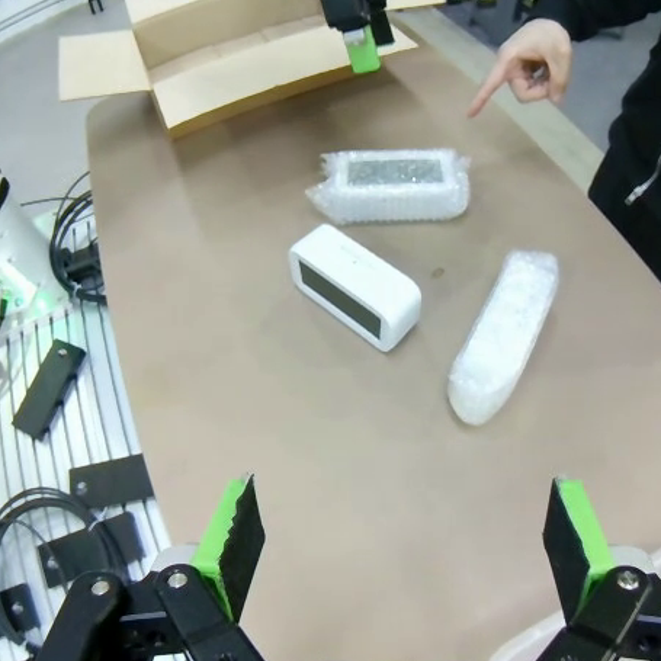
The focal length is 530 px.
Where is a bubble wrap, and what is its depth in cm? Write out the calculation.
Location: (488, 365)
Edges: (475, 322), (531, 350)
Size in pixels = √((531 - 475)² + (350 - 322)²) = 63 px
True size ≈ 5.4 cm
Depth = focal length × true size / size in pixels = 530 × 5.4 / 63 = 45.4 cm
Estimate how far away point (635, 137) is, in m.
0.639
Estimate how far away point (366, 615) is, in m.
0.404
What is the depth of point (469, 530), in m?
0.438
